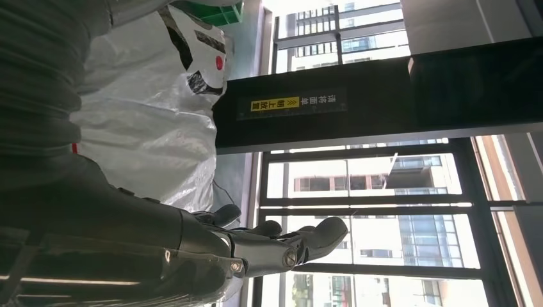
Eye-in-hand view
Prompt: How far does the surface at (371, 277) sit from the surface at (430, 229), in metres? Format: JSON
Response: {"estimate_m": 0.70}

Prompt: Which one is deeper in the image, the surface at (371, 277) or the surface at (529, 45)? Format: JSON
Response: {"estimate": "surface at (371, 277)"}

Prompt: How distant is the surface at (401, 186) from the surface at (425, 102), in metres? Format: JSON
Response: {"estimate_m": 2.56}

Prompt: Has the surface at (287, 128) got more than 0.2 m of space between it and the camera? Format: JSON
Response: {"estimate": true}

